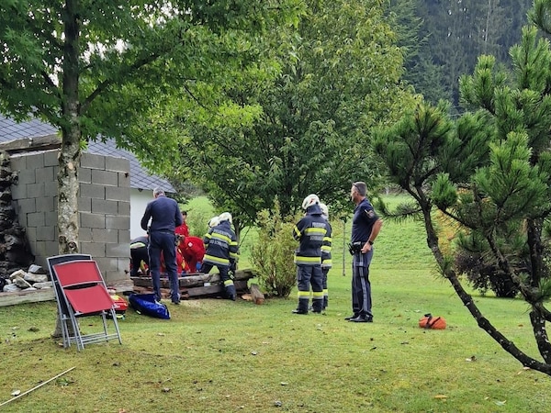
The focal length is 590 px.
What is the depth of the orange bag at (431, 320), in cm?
843.0
